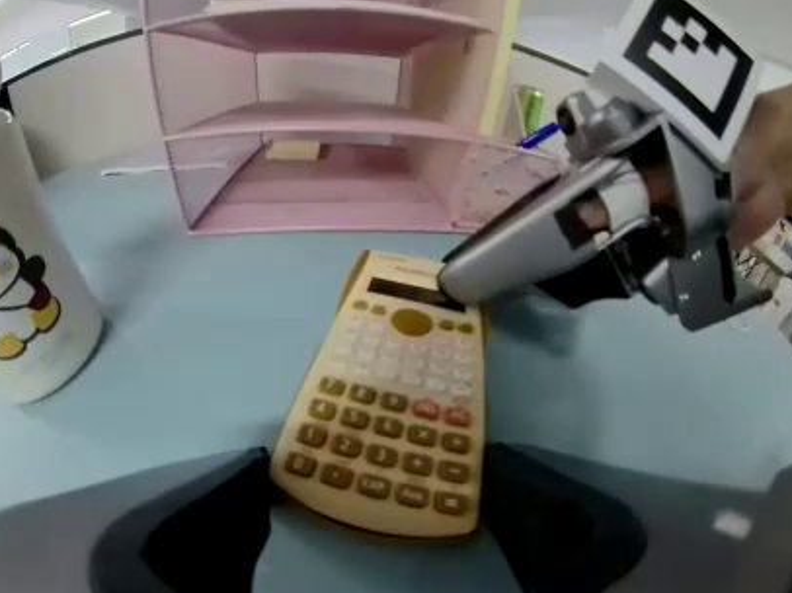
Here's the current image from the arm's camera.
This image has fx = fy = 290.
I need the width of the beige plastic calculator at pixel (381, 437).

Around 7 cm, I'd say.

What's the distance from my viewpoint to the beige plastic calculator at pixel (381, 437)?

10 cm from the camera.

